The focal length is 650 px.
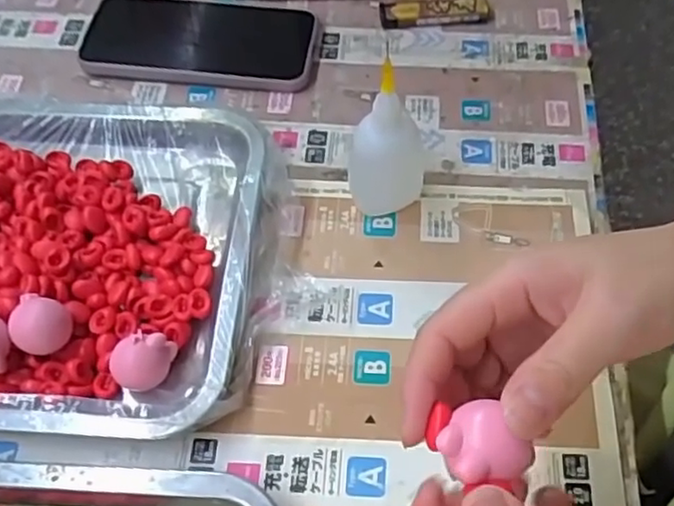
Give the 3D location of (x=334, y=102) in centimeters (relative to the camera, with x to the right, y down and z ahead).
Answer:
(-0.1, -10.3, 45.8)

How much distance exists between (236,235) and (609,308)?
0.219 metres

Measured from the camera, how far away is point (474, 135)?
0.436 metres

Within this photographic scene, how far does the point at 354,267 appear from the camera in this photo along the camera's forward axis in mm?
384

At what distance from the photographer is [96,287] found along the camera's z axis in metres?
0.366

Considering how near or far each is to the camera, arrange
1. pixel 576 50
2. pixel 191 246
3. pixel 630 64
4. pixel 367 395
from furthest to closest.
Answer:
pixel 630 64 → pixel 576 50 → pixel 191 246 → pixel 367 395

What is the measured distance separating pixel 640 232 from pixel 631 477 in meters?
0.149

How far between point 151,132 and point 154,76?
0.212 ft

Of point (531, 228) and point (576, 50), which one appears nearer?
point (531, 228)

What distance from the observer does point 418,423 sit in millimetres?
207

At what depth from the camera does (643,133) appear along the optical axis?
1.398 m

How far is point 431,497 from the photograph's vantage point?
220 mm

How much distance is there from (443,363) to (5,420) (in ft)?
0.768

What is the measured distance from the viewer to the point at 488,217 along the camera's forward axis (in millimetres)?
398

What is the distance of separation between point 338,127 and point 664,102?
1276 mm

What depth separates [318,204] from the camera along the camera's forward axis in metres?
0.410

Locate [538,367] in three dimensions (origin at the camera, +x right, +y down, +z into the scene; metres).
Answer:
(0.064, 0.037, 0.200)

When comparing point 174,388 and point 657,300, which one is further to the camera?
point 174,388

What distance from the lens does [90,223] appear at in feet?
1.280

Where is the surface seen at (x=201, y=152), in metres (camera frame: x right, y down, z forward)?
(-0.084, -0.062, 0.418)

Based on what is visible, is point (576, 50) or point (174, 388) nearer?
point (174, 388)

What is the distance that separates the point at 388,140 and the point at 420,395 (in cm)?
18.0

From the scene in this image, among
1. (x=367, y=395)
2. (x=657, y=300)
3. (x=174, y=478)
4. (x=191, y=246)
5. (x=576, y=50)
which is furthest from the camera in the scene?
(x=576, y=50)
